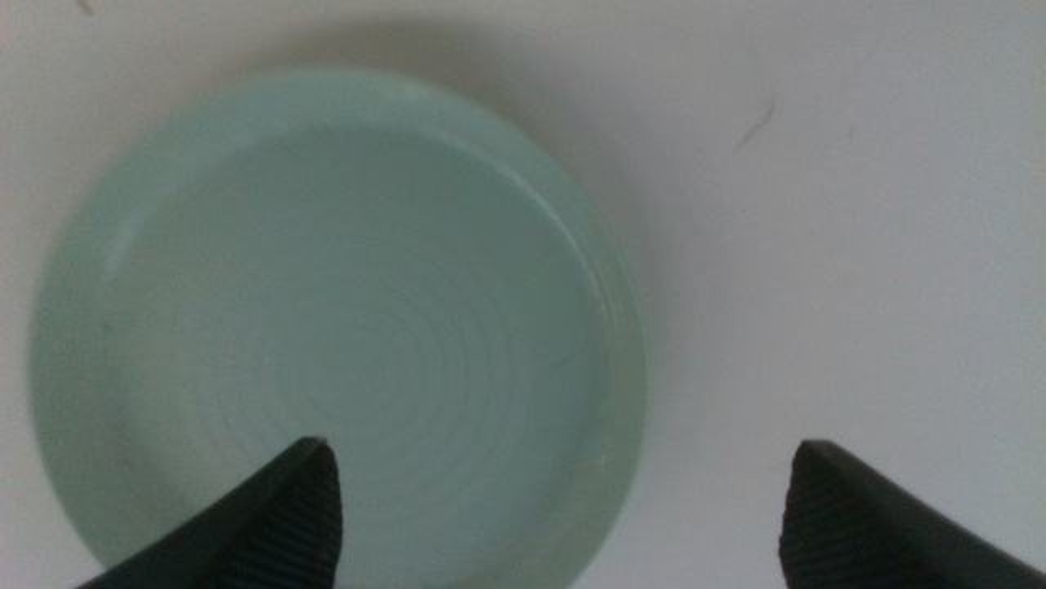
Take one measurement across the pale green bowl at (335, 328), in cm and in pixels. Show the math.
Physical span ≈ 19.2 cm
Opposite edges: (30, 329), (639, 329)
Span in pixels = 639 - 30 = 609 px
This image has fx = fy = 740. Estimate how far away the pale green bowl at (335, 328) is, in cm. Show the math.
Depth = focal length × physical span / span in pixels = 740 × 19.2 / 609 = 23.3 cm
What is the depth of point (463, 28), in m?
0.228
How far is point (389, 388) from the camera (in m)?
0.234
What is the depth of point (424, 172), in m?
0.230
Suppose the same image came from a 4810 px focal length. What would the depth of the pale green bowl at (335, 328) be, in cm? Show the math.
Depth = focal length × physical span / span in pixels = 4810 × 19.2 / 609 = 151.6 cm
